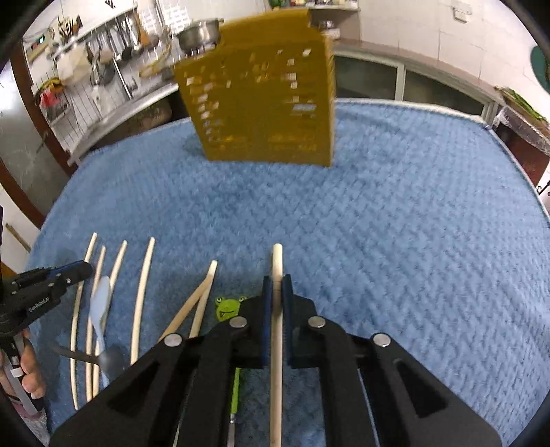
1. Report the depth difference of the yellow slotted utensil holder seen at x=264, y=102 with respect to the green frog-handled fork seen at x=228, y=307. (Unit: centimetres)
3.7 cm.
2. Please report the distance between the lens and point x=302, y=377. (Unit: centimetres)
10.4 cm.
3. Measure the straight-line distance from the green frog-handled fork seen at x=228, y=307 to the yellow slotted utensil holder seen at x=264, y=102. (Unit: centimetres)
17.2 cm.
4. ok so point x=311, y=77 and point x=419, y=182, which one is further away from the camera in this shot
Point x=419, y=182.
